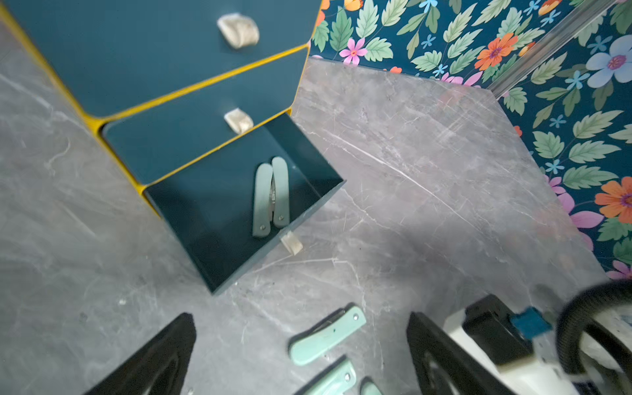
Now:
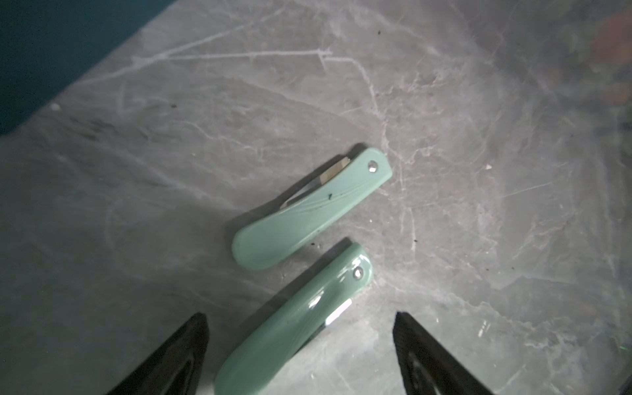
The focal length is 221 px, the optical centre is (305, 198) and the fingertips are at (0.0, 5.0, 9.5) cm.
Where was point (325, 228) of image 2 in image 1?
[331, 347]
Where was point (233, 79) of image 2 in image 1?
[296, 272]
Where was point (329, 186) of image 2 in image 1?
[334, 325]
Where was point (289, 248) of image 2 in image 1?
[314, 356]
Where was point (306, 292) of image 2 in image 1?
[320, 383]
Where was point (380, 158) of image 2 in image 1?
[359, 312]
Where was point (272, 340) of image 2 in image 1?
out of view
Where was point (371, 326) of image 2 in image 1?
out of view
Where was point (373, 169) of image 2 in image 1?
[356, 318]
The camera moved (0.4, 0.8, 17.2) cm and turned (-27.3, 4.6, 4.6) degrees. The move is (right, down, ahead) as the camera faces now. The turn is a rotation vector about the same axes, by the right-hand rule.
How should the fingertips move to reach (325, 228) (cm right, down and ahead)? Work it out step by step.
Match in image 1: (331, 347)
Lens distortion: small
With the camera's turn undone = (331, 347) rotated by (27.3, -4.6, -4.6) degrees = (316, 222)
Shift in x = 316 - 325 = -9 px, too small to triangulate
Estimated depth ≈ 11.8 cm
Right of the camera = (x - centre x) · depth / focal length = (325 - 305) · 11.8 / 221 = 1.1 cm
Down from the camera = (y - centre y) · depth / focal length = (228 - 198) · 11.8 / 221 = 1.6 cm
Offset = (right, down, depth) - fingertips = (1.1, 1.6, 11.8) - (0.0, 5.0, 9.5) = (1.1, -3.4, 2.3) cm
Between the fingers? no
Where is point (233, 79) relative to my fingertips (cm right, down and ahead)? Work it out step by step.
Match in image 1: (296, 272)
Lens distortion: small, but non-square pixels can throw off triangulation
Estimated depth ≈ 11.2 cm
Right of the camera ≈ -3.6 cm
Down from the camera ≈ -5.7 cm
Offset = (right, down, depth) - fingertips = (-3.6, -5.7, 11.2) - (0.0, 5.0, 9.5) = (-3.6, -10.7, 1.7) cm
Between the fingers? no
